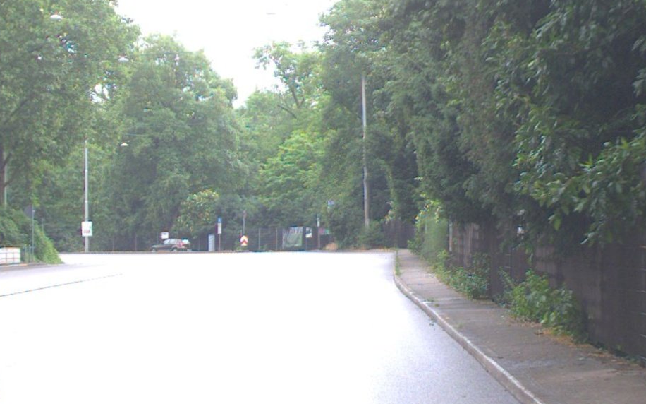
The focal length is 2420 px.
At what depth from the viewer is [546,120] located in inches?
923

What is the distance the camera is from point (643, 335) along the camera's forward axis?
77.5 ft

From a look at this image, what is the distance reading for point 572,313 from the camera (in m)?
28.6

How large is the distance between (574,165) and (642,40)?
2.22 meters

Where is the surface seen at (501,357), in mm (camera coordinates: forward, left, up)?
(26403, -1956, -1693)

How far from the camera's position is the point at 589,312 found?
1064 inches

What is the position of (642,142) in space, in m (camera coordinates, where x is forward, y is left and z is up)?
(22.86, -3.02, 0.56)

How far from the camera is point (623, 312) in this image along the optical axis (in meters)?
25.7

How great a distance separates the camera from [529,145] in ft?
82.2

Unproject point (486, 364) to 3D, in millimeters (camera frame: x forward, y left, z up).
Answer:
(26235, -1782, -1758)

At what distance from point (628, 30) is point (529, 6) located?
38.4 inches

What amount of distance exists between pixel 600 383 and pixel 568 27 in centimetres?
301

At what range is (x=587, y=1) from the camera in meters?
19.7

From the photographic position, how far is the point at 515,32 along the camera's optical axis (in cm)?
2321

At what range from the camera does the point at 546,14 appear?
22.9 meters
